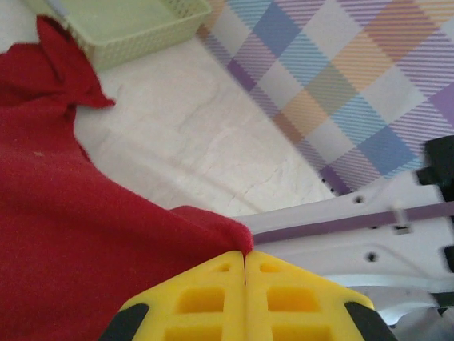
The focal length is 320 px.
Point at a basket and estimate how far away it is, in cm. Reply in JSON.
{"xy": [125, 8], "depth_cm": 64.4}
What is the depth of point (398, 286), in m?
0.166
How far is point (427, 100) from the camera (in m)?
0.568
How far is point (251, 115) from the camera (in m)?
0.683
